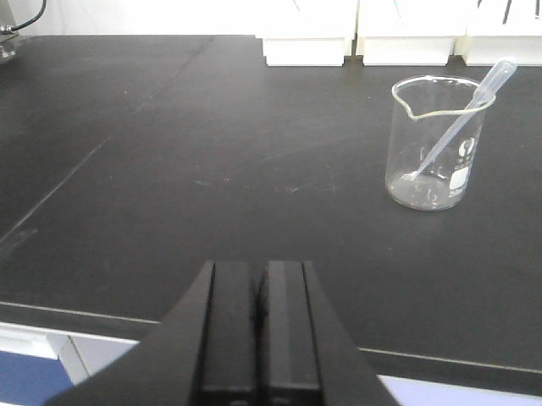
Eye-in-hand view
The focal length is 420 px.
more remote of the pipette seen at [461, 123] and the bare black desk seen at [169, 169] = bare black desk
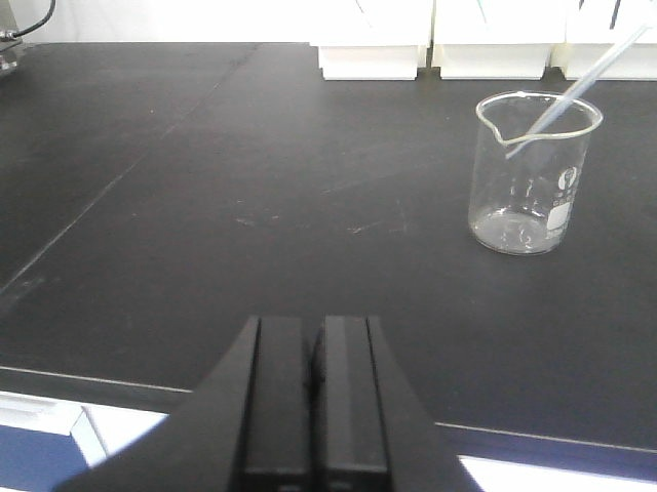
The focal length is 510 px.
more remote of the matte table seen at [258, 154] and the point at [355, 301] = matte table seen at [258, 154]
